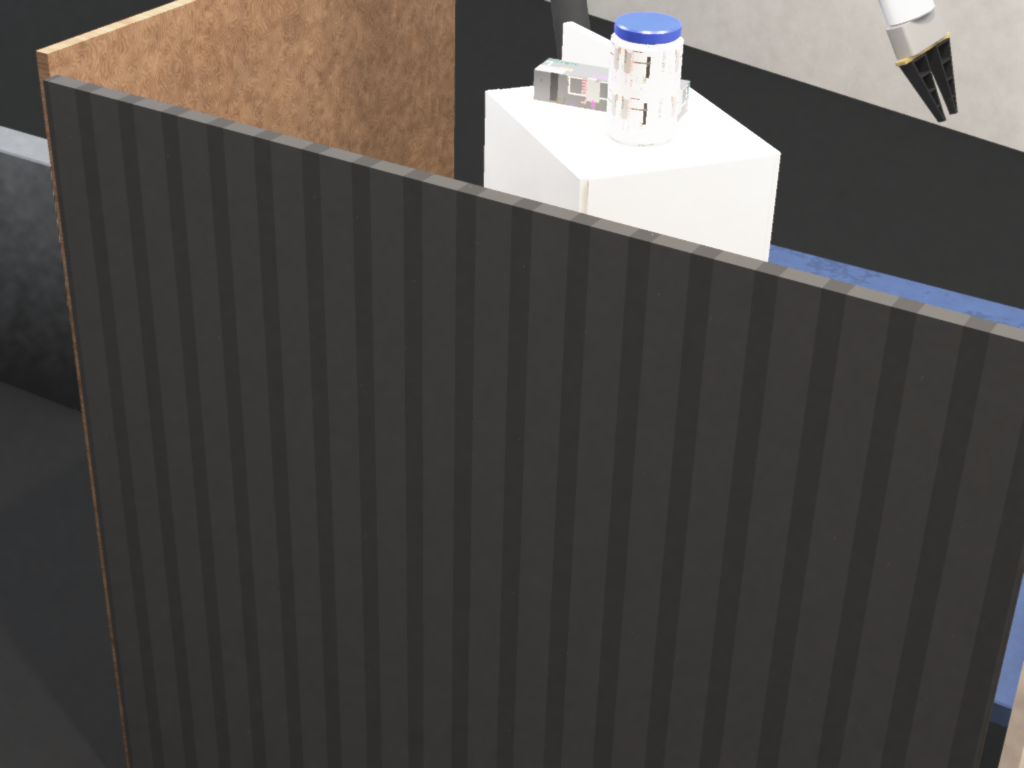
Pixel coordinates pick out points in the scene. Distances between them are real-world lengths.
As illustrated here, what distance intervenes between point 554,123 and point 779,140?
364.4 centimetres

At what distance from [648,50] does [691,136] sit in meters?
0.136

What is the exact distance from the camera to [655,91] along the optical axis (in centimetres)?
178.0

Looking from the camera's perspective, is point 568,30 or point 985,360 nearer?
point 985,360

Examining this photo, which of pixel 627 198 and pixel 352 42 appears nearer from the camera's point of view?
pixel 627 198

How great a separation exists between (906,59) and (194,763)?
4.511 ft

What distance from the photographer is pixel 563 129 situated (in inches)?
73.12

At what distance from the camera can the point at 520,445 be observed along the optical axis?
149.4 centimetres

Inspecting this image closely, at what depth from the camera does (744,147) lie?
5.981ft

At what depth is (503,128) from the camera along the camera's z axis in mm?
1925

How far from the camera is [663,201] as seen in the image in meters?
1.778

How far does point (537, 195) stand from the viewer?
1856mm

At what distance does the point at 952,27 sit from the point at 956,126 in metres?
0.339

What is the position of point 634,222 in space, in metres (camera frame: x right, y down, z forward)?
(0.136, -0.180, 1.778)

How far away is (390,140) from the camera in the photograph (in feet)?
9.069

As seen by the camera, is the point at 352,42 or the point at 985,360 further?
the point at 352,42

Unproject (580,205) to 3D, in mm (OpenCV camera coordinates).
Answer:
(75, -195, 1745)

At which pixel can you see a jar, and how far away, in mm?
(644, 79), 1772 mm
